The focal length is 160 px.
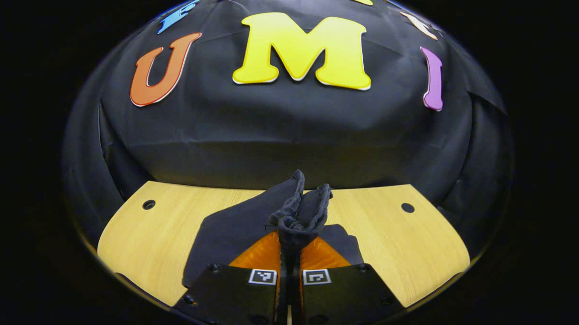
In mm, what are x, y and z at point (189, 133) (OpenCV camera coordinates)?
(-331, -110, 418)

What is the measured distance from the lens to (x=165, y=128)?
40.6 cm

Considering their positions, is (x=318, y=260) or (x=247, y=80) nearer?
(x=318, y=260)

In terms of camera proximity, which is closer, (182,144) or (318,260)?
(318,260)

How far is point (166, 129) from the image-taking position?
408 mm

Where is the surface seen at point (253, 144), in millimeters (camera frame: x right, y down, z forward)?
(-100, -57, 415)

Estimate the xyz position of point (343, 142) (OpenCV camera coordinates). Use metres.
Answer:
(0.137, -0.058, 0.369)

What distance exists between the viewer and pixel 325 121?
35.4cm

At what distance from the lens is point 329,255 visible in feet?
0.269

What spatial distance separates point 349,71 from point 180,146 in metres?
0.569

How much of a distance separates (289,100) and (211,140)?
0.880 ft

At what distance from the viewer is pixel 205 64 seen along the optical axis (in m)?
0.322

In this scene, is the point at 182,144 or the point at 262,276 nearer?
the point at 262,276

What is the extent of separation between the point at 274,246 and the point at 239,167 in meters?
0.381

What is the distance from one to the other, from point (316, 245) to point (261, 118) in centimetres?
36.2

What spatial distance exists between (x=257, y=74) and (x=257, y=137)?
0.195 metres

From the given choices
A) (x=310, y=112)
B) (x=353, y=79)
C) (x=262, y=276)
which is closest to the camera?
(x=262, y=276)

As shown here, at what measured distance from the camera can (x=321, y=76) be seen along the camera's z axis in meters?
0.300

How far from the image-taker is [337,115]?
0.337m

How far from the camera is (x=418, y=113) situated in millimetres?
269

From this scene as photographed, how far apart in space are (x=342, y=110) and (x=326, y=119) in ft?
0.156

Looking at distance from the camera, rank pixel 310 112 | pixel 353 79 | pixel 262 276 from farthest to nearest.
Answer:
pixel 310 112 → pixel 353 79 → pixel 262 276

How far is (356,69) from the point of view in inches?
10.46
